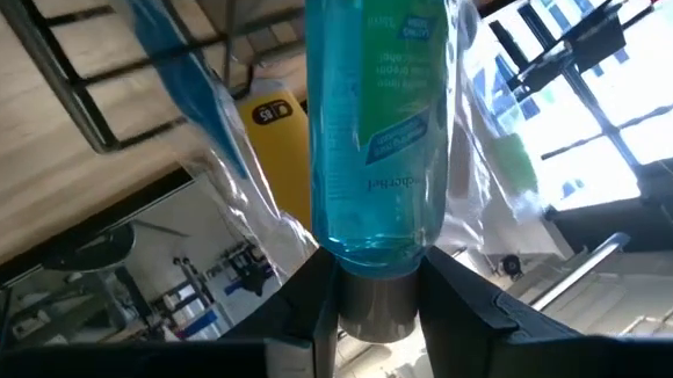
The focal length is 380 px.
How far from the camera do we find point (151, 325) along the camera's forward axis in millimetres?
3448

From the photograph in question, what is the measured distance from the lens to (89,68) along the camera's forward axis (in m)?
0.217

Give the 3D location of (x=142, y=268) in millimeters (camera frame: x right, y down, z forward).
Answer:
(-2159, 883, 4184)

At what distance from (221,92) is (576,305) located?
4.552 meters

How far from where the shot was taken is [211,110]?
0.115m

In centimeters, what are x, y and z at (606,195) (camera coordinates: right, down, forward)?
(283.4, 6.7, 382.9)

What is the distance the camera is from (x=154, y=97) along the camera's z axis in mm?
282

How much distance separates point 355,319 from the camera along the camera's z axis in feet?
0.288

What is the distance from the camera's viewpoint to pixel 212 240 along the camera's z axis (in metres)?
4.299

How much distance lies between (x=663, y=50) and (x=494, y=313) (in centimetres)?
385.5

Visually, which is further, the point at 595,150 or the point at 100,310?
the point at 595,150

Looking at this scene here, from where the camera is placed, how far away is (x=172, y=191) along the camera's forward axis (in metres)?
0.433

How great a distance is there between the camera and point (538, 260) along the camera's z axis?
456.7 cm

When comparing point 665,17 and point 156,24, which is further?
point 665,17

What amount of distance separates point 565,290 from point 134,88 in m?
4.156

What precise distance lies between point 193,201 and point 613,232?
439.8 centimetres

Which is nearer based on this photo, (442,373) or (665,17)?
(442,373)

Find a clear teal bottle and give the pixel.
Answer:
(375, 123)
